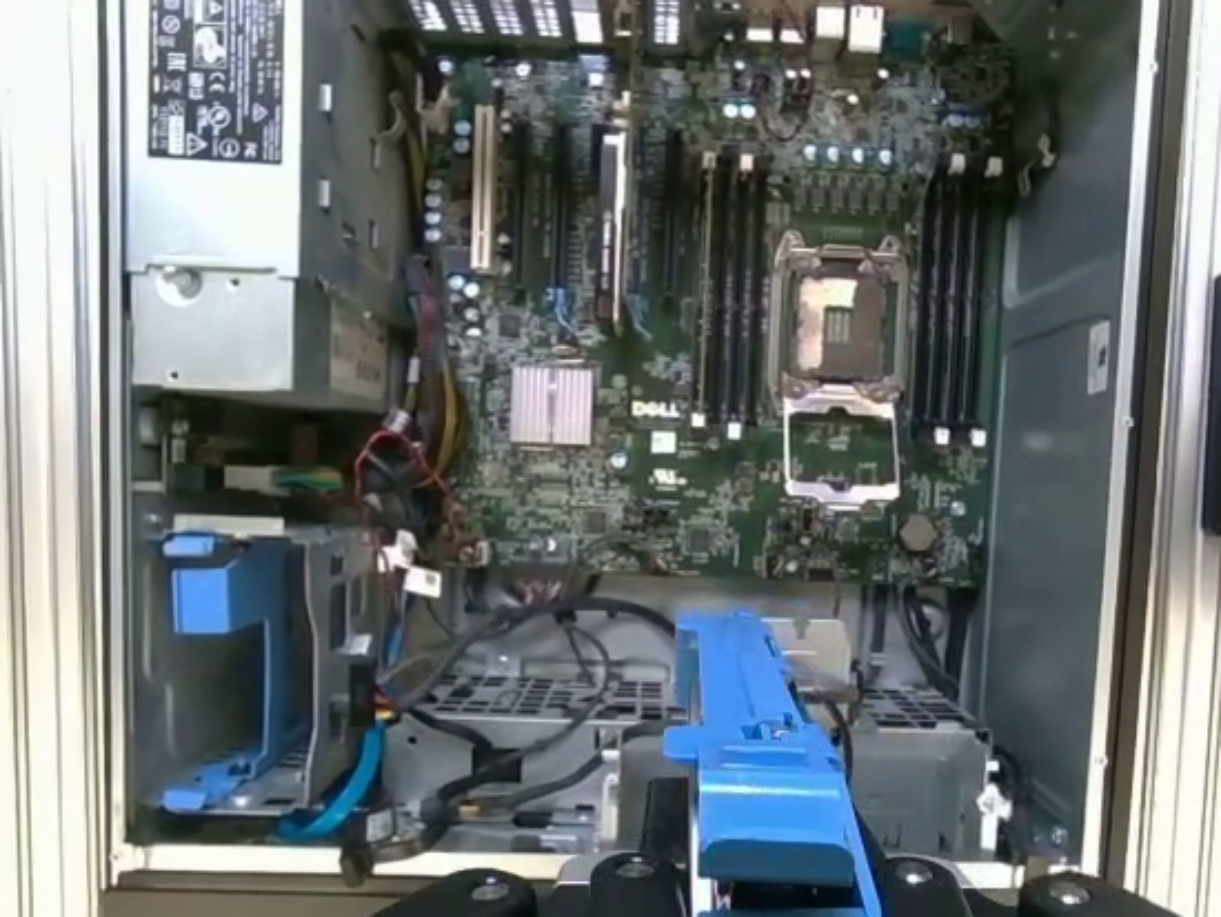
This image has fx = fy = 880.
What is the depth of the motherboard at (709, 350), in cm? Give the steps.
Real span ≈ 29.3 cm
Edges: (701, 573), (721, 47)
Apparent span = √((721 − 701)² + (573 − 47)²) = 526 px
Depth = focal length × real span ÷ apparent span = 880 × 29.3 ÷ 526 = 49.0 cm
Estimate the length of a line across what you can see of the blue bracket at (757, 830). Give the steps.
Real span ≈ 2.1 cm
Edges: (697, 841), (853, 815)
Apparent span = √((853 − 697)² + (841 − 815)²) = 158 px
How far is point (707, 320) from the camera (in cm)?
49.3
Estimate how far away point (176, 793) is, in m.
0.36
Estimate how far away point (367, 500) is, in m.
0.44
